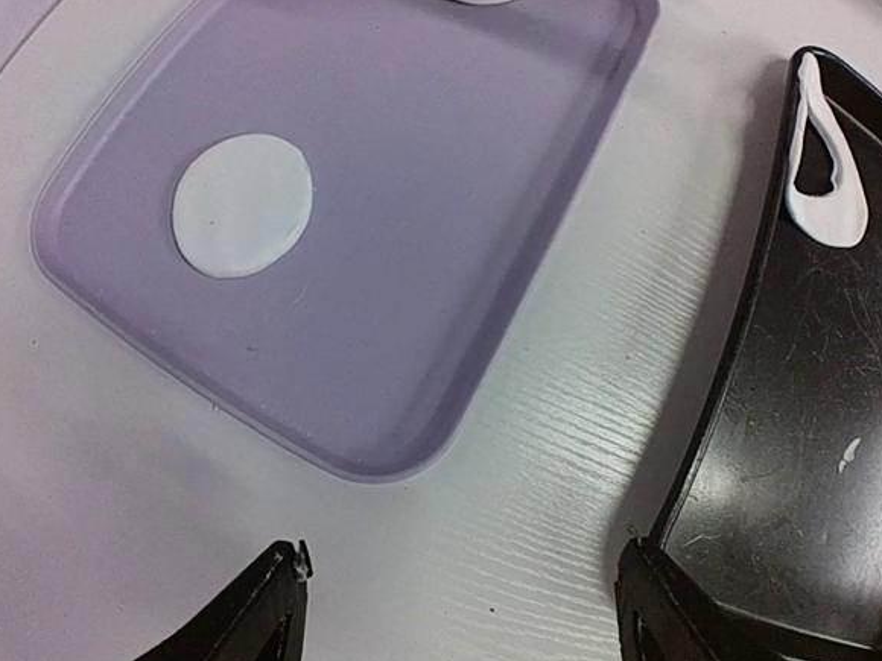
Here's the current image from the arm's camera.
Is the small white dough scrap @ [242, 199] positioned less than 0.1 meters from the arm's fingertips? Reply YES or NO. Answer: NO
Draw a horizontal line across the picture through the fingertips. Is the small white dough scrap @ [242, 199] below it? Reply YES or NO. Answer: NO.
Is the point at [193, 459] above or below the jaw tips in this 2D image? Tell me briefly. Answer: The point at [193, 459] appears above the jaw tips in the 2D image.
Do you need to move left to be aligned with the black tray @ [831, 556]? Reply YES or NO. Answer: NO
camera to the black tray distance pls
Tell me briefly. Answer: About 0.200 meters.
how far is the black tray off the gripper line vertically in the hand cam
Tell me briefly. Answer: About 0.117 meters down.
